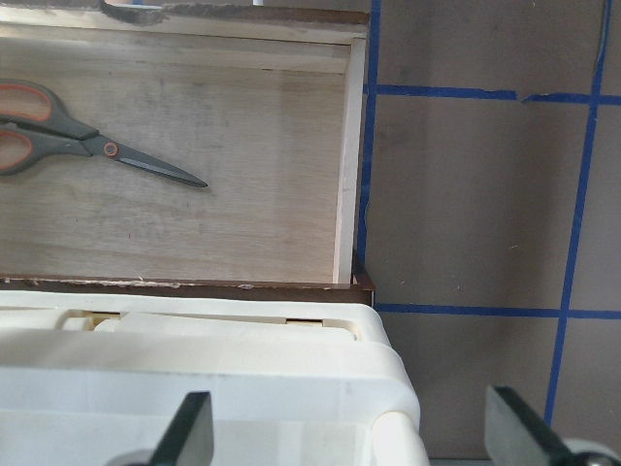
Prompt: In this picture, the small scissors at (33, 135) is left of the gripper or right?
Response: Left.

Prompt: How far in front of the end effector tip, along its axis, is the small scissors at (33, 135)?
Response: About 20.2 cm.

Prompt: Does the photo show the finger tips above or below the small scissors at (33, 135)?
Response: Below.

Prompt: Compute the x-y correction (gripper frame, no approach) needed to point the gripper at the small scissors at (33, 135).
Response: 23.2 cm to the left, 11.5 cm up.

